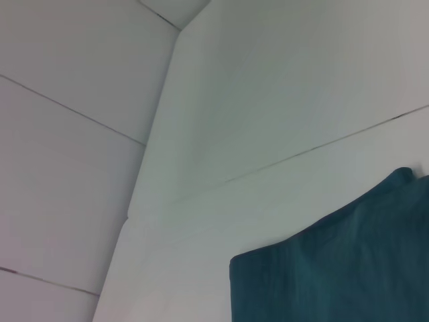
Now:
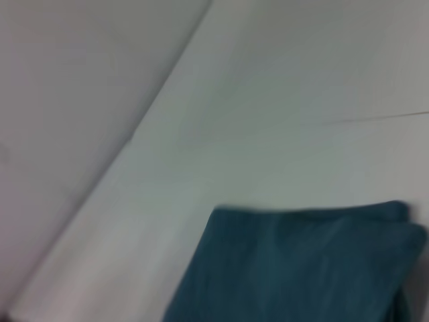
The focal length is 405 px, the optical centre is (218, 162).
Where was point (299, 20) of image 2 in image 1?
[239, 69]
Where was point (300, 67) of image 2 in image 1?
[252, 112]
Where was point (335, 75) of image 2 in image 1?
[284, 112]
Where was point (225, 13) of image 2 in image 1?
[173, 79]
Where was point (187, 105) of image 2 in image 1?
[165, 177]
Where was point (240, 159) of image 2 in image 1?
[227, 217]
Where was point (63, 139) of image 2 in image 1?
[59, 250]
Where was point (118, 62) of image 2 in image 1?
[90, 158]
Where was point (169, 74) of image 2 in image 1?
[141, 151]
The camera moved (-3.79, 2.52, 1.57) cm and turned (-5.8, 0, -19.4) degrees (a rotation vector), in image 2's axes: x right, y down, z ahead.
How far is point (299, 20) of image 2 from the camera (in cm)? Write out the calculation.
Same point in image 1: (239, 69)
Lens distortion: small
Without the rotation = (239, 69) rotated by (5.8, 0, 19.4) degrees = (277, 38)
Shift in x = 277 - 299 = -22 px
Pixels from centre = 277 - 218 = 59 px
Depth = (focal length * move right - pixels from centre * move ahead) / shift = (405 * (-3.79) - 59 * 1.57) / (-22) = (-1534.95 - 92.63) / (-22) = -1627.58 / (-22) = 74.0 cm
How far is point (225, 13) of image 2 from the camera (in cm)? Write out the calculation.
Same point in image 1: (173, 79)
Lens distortion: small
Without the rotation = (173, 79) rotated by (5.8, 0, 19.4) degrees = (210, 25)
Shift in x = 210 - 225 = -15 px
Pixels from centre = 210 - 218 = -8 px
Depth = (focal length * move right - pixels from centre * move ahead) / shift = (405 * (-3.79) - (-8) * 1.57) / (-15) = (-1534.95 - (-12.56)) / (-15) = -1522.39 / (-15) = 101.5 cm
